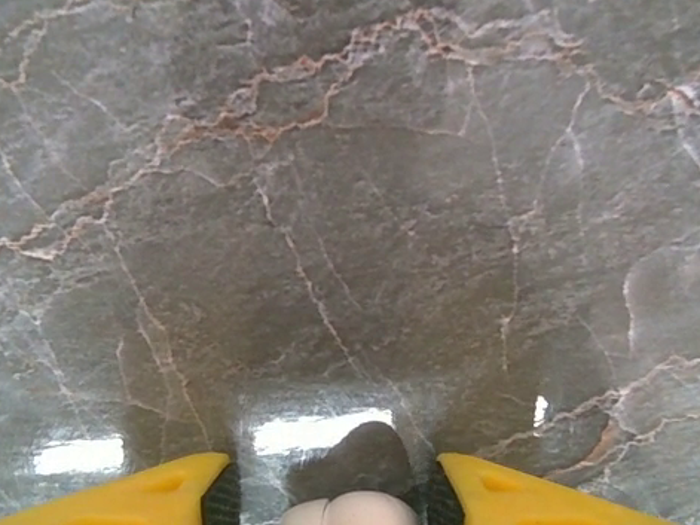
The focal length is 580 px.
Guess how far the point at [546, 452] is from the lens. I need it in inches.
Approx. 3.6 inches
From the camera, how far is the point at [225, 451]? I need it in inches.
Approx. 3.5 inches
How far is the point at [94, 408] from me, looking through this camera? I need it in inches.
Approx. 3.4 inches
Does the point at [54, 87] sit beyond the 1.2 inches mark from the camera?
Yes
